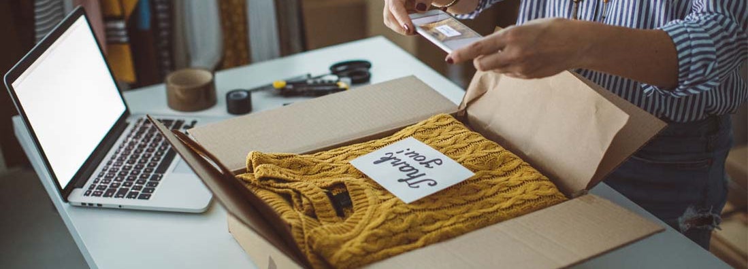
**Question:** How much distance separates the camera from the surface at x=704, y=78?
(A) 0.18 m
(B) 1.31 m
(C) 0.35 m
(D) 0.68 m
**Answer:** (B) 1.31 m

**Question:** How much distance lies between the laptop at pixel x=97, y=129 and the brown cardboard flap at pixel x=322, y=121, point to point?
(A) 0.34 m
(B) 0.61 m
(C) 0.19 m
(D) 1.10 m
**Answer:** (A) 0.34 m

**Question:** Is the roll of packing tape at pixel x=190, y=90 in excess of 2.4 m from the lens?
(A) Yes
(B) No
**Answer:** (B) No

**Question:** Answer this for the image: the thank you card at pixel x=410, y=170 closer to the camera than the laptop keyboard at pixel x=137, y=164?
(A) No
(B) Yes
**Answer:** (B) Yes

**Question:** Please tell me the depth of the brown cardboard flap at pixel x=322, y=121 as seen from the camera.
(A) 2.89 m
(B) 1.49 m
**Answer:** (B) 1.49 m

